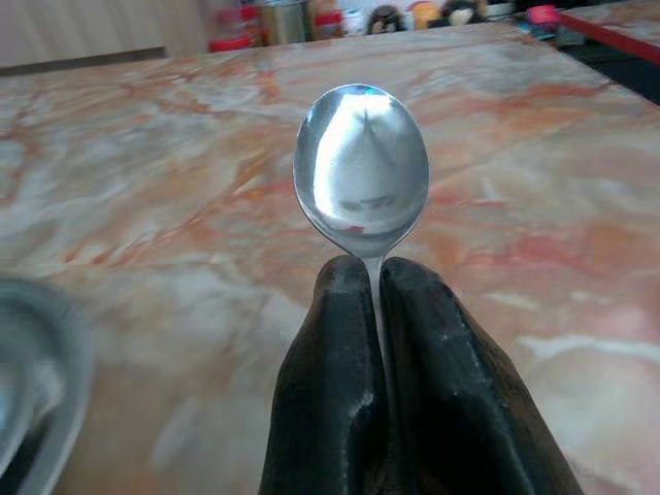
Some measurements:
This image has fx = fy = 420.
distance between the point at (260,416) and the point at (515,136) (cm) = 30.2
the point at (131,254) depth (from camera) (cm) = 27.3
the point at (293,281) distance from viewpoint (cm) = 23.2
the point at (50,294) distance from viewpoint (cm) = 17.7
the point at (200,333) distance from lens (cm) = 20.8
